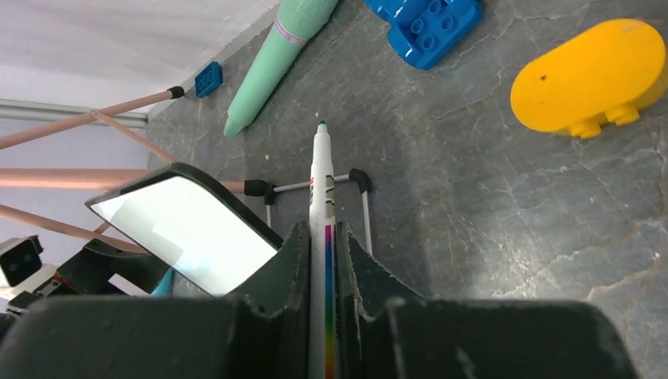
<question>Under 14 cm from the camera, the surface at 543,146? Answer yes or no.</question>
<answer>No.</answer>
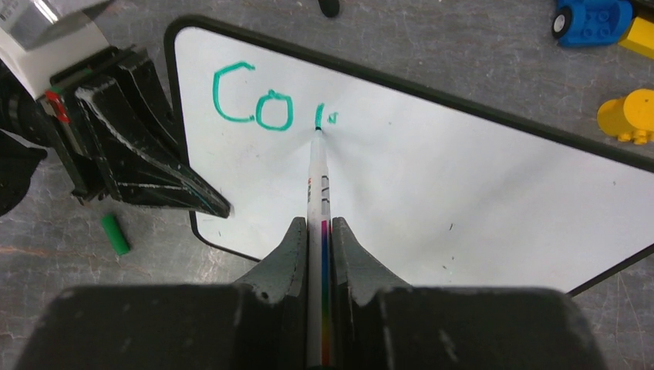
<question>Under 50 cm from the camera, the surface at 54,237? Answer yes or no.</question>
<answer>Yes.</answer>
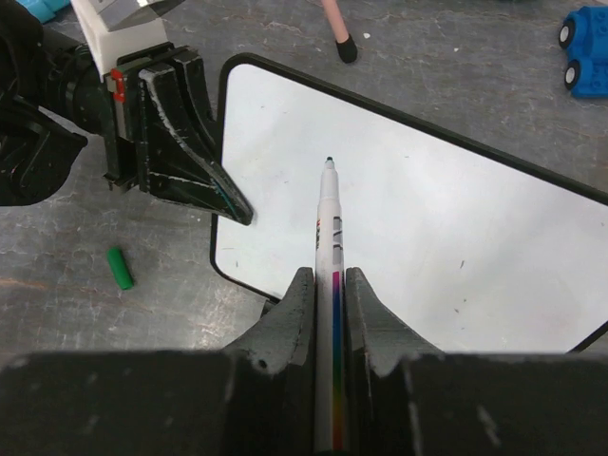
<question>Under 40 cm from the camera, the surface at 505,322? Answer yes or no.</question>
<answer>Yes.</answer>
